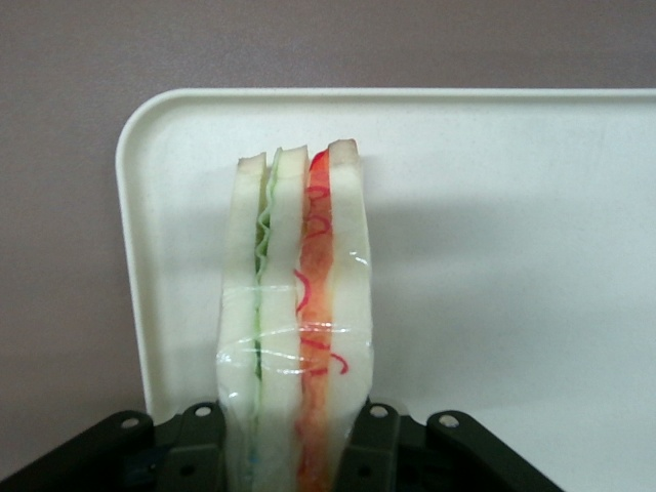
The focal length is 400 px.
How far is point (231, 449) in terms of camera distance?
0.352 ft

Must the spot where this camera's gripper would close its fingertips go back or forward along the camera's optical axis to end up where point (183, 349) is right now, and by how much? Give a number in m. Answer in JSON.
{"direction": "forward", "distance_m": 0.042}

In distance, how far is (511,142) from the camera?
198mm

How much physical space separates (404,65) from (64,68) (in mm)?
156

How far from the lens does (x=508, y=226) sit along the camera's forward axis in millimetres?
207

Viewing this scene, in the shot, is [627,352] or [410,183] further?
[627,352]

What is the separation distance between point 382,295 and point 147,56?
0.526 feet

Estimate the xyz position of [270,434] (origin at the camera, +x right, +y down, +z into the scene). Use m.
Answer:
(-0.016, 0.049, 0.106)

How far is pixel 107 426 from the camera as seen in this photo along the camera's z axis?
106 mm

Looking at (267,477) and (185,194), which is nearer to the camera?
(267,477)

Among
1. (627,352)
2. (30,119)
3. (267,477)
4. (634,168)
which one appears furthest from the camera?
(627,352)

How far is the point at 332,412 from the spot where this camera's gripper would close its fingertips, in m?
0.06

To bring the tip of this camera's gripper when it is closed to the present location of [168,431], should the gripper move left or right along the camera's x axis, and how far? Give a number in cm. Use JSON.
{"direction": "left", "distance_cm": 3.4}

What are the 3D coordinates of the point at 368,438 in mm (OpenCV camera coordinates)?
(10, 48, 103)

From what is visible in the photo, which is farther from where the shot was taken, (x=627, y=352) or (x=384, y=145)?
(x=627, y=352)

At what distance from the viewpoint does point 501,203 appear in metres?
0.20

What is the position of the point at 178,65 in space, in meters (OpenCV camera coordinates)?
(-0.070, -0.085, 0.181)

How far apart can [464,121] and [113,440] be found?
19.0cm

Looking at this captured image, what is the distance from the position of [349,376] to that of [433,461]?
1.20 inches

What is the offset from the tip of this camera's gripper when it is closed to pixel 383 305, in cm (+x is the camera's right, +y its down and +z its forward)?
(4.0, -2.4, 4.7)

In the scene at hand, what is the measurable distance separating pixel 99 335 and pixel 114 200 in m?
0.07

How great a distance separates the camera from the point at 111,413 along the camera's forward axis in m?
0.21

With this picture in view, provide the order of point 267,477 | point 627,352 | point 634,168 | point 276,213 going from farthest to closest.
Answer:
point 627,352 > point 634,168 > point 276,213 > point 267,477

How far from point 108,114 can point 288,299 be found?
136mm

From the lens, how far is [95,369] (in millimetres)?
209

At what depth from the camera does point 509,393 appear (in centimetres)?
22.8

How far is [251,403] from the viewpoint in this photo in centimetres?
11.0
